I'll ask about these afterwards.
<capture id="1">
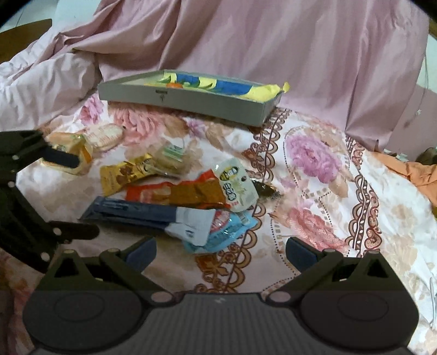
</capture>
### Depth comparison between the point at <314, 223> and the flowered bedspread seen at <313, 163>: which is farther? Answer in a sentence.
Of the point at <314, 223> and the flowered bedspread seen at <313, 163>, the one with the larger depth is the flowered bedspread seen at <313, 163>.

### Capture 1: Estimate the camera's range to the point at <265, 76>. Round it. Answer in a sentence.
Along the camera's viewing axis, the point at <265, 76> is 0.52 metres out.

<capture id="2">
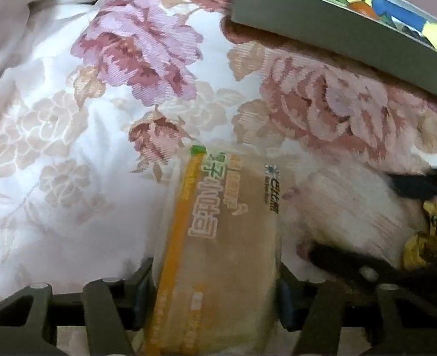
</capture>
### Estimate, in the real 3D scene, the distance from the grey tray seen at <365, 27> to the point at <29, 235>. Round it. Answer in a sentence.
The vector from the grey tray seen at <365, 27> to the point at <29, 235> has a length of 0.25 metres.

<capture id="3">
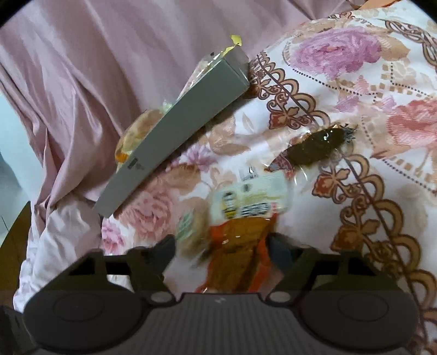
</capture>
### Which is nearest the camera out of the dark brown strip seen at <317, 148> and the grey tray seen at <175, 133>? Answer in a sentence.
Looking at the dark brown strip seen at <317, 148> and the grey tray seen at <175, 133>, the camera sits closer to the dark brown strip.

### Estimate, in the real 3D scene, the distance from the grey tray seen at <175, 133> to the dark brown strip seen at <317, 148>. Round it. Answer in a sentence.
The grey tray seen at <175, 133> and the dark brown strip seen at <317, 148> sit about 0.14 metres from each other.

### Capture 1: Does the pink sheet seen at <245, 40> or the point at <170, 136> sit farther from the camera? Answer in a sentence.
Of the pink sheet seen at <245, 40> and the point at <170, 136>, the more distant from the viewpoint is the pink sheet seen at <245, 40>.

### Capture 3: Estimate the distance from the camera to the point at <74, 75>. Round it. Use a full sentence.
The camera's distance to the point at <74, 75> comes out to 0.36 metres.

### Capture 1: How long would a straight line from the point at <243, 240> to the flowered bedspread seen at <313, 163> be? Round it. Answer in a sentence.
The distance separating the point at <243, 240> and the flowered bedspread seen at <313, 163> is roughly 0.14 metres.

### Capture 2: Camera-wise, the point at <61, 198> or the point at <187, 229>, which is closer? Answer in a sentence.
The nearer to the camera, of the point at <61, 198> and the point at <187, 229>, is the point at <187, 229>.

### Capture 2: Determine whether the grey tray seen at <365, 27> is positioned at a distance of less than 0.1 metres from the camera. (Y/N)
N

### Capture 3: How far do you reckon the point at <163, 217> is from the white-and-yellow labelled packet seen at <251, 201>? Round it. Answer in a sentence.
The real-world distance between the point at <163, 217> and the white-and-yellow labelled packet seen at <251, 201> is approximately 0.17 metres.

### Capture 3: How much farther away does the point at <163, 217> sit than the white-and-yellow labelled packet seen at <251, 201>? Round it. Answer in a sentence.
The depth of the point at <163, 217> exceeds that of the white-and-yellow labelled packet seen at <251, 201> by 0.12 metres.

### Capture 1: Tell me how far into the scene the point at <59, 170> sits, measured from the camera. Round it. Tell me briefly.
The camera depth at the point at <59, 170> is 0.27 metres.

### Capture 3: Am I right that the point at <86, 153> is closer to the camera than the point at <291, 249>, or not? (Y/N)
N

